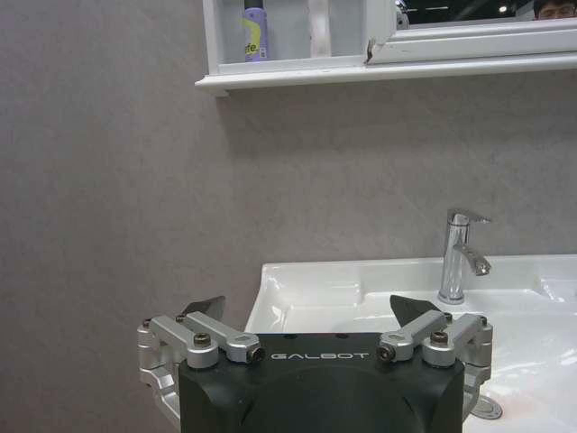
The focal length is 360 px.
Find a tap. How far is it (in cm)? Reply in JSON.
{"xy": [460, 253], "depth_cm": 65.4}
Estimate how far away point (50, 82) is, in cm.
72.9
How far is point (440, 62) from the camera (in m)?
0.580
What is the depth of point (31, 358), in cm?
88.8
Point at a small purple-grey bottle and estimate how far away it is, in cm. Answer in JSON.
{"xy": [255, 13], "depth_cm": 61.3}
